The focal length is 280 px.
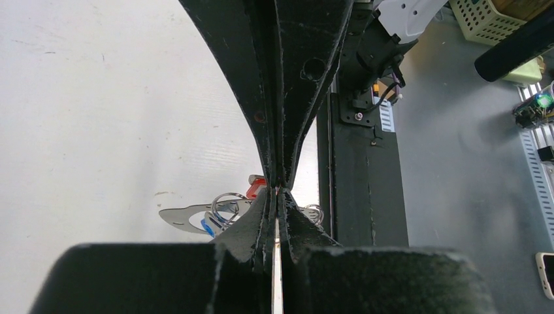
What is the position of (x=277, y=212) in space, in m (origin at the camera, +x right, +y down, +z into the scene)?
(-0.001, 0.020, 0.107)

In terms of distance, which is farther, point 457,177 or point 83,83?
point 457,177

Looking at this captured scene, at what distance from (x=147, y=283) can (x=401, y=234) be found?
496mm

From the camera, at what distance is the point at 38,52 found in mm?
405

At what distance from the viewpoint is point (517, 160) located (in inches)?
23.90

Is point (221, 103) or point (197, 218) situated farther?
point (221, 103)

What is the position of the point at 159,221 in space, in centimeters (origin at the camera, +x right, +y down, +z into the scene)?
(-16.1, 8.2, 37.5)

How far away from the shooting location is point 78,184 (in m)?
0.36

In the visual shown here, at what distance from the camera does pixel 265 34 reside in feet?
0.32

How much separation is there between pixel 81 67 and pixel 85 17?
9.3 centimetres

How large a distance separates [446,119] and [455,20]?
31.1 centimetres

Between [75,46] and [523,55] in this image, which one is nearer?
[75,46]

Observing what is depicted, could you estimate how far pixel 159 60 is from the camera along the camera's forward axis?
0.45m

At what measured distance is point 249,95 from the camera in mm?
117

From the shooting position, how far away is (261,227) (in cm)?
9.0

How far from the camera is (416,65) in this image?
0.62m

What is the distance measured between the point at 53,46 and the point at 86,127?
141 millimetres

